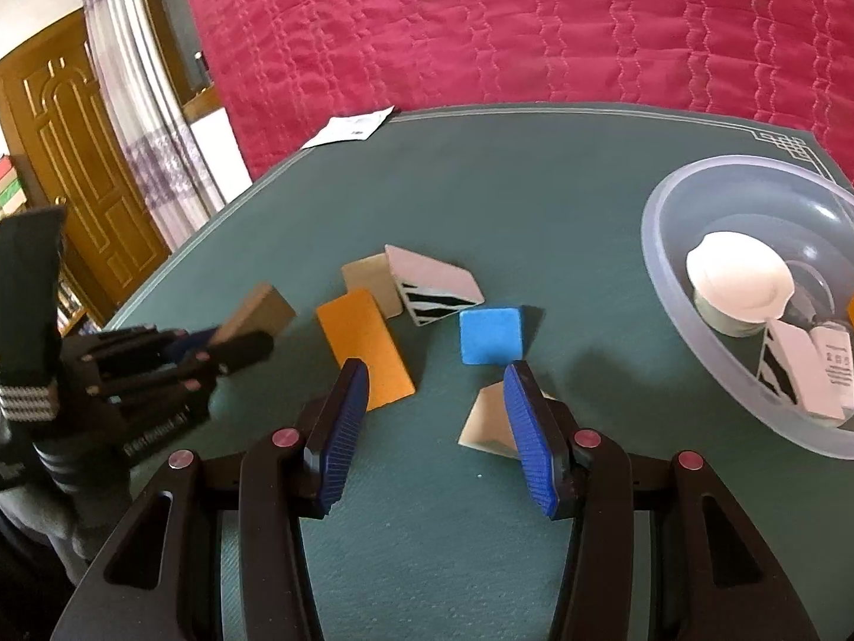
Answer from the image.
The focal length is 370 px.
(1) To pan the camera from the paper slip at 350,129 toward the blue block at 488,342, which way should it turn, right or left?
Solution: Right
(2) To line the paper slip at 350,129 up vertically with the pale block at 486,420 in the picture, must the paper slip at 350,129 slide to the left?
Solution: No
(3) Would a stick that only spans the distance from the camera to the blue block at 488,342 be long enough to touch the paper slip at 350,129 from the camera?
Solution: No
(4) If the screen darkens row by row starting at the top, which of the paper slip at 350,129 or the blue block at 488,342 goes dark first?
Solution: The paper slip
